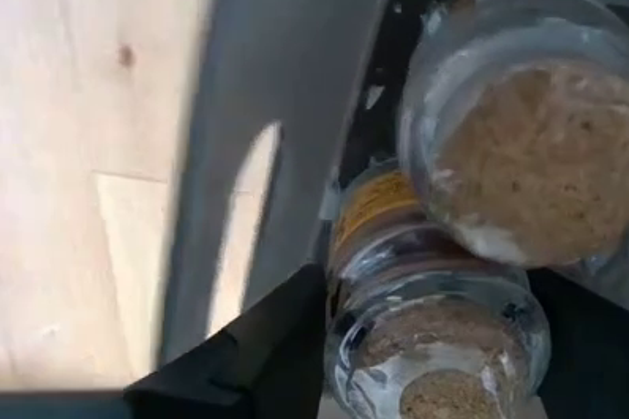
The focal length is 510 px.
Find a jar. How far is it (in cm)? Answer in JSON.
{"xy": [436, 350], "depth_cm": 7.9}
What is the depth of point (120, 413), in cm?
3.5
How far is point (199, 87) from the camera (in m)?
0.133
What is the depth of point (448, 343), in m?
0.079
